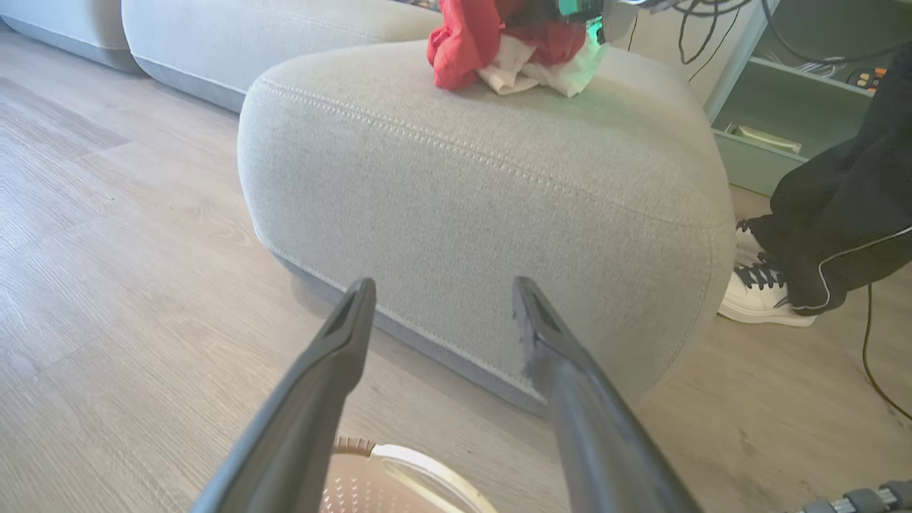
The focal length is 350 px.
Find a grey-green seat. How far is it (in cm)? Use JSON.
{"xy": [498, 184], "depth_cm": 29.7}
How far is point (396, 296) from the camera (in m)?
0.41
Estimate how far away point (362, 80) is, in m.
0.37
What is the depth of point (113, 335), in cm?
46.9
